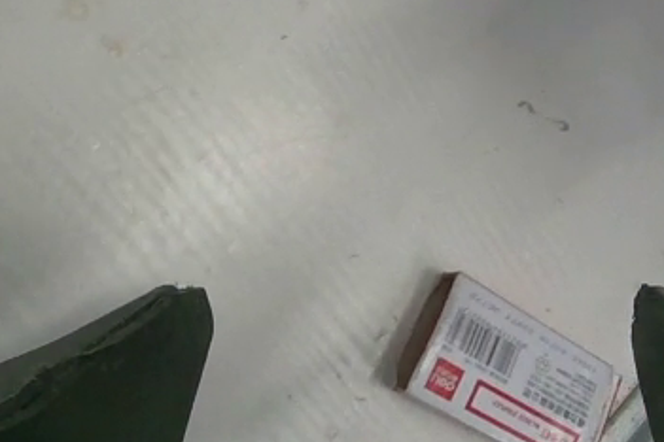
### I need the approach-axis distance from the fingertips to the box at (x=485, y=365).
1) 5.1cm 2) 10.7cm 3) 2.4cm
3

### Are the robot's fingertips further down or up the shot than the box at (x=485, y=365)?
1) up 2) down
1

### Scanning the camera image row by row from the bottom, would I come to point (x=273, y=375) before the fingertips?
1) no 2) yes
2

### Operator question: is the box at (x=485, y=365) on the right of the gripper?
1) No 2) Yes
2

